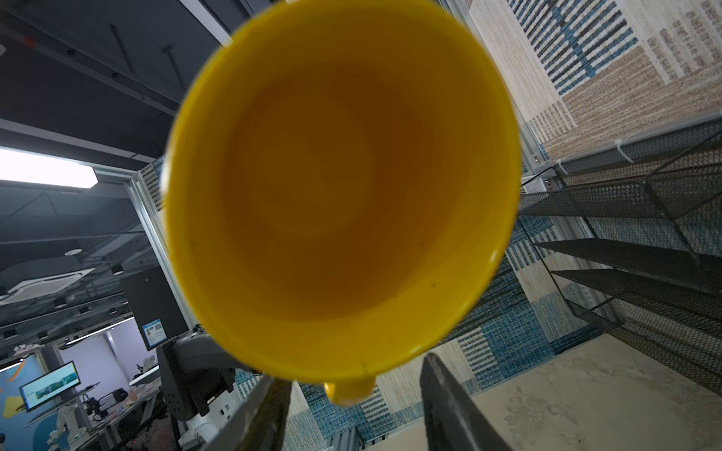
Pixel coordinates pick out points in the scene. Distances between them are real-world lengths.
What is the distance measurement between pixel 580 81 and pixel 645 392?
1.722 ft

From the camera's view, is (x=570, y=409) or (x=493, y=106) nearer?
(x=493, y=106)

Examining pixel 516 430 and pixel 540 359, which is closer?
pixel 516 430

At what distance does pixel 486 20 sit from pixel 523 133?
268 mm

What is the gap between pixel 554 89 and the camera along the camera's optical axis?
51.1cm

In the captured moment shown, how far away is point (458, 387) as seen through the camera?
0.236ft

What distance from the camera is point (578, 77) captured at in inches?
17.88

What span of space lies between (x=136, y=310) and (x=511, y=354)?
1.13m

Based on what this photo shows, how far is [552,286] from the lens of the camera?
26.48 inches

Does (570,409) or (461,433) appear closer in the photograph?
(461,433)

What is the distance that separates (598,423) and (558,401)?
0.07 m

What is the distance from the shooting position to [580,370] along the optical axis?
1.789ft

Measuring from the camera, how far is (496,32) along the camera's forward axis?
586 mm

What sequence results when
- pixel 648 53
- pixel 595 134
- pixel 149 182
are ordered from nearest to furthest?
pixel 648 53 → pixel 595 134 → pixel 149 182

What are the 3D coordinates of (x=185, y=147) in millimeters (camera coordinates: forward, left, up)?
(49, 33, 14)

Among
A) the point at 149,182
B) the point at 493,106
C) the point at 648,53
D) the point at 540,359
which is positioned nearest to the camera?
the point at 493,106

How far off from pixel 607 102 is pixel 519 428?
0.58m

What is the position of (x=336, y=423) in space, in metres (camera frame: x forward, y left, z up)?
(0.746, 0.059, -0.550)

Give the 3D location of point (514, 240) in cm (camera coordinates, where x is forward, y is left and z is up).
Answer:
(68.2, -42.3, -4.3)

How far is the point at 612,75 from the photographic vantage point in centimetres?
40.2

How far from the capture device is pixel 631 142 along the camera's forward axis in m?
0.38

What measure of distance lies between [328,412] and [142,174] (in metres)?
0.87

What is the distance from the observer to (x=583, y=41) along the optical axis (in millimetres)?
416
